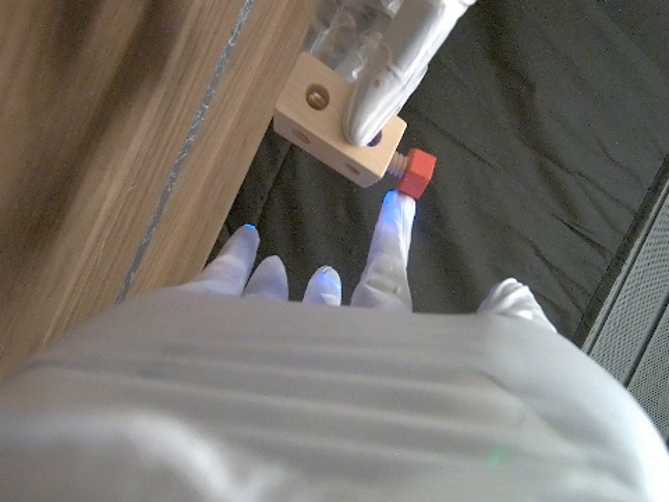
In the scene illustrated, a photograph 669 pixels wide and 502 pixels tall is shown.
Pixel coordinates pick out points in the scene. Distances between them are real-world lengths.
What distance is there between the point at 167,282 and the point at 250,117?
0.862ft

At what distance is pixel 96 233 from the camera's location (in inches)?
10.47

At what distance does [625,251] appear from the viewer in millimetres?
682

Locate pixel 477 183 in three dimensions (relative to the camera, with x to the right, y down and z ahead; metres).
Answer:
(0.297, -0.129, 0.639)

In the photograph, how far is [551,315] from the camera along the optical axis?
2.204 feet

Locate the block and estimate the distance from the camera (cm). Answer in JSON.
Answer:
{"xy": [333, 123], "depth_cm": 17.2}

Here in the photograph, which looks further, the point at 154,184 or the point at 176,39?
the point at 154,184

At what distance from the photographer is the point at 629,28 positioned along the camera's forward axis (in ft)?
2.11

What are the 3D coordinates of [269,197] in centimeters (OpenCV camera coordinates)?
(-12.6, -9.6, 61.2)

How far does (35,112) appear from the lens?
17.5 cm

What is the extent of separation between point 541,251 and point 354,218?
413 millimetres

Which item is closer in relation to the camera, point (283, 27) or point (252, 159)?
point (283, 27)

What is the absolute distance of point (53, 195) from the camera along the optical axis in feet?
0.69

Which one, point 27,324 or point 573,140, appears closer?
point 27,324

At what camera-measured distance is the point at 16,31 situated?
151mm

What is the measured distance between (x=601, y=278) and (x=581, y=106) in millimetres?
347

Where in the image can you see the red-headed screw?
(418, 172)

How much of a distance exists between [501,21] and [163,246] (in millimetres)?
726

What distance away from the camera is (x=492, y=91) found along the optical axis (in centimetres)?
63.2
